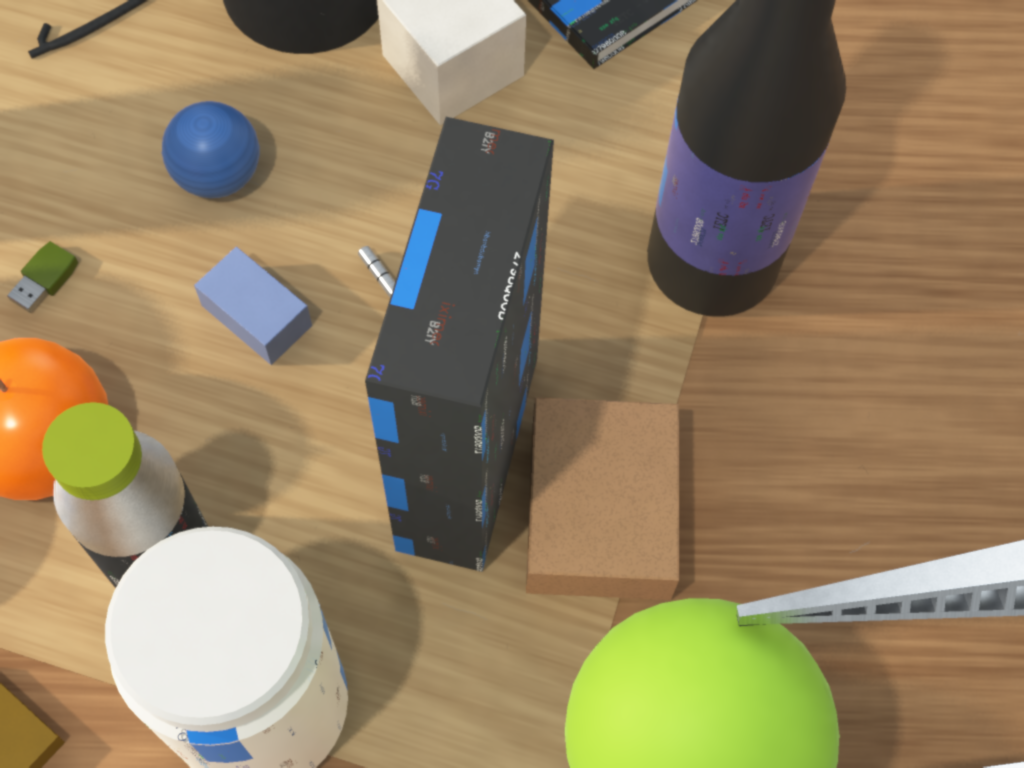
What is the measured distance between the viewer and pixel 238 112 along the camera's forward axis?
26.76 inches

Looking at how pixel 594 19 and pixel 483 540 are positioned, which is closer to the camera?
pixel 483 540

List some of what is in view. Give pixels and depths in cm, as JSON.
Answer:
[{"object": "ball", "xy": [210, 149], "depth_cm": 66.5}, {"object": "bottle", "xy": [115, 487], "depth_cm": 51.0}]

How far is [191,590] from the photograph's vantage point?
497 mm

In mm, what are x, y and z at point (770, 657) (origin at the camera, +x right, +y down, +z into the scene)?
(76, 80, 451)

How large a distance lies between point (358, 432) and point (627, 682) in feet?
0.78

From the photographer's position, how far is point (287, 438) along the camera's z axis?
65.5 centimetres

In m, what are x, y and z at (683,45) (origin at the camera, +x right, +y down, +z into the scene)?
(0.082, -0.162, 0.738)

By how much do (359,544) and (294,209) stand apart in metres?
0.16

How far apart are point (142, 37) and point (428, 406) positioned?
343 millimetres

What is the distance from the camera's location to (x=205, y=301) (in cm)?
66.7

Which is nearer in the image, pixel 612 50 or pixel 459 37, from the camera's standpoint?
pixel 459 37

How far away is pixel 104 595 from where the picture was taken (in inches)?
24.65

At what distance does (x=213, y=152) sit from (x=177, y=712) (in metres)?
0.28

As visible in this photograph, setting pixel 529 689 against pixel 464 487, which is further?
pixel 529 689

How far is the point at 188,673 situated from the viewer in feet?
1.59

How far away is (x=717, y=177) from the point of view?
580 mm

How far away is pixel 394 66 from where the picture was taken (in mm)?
726
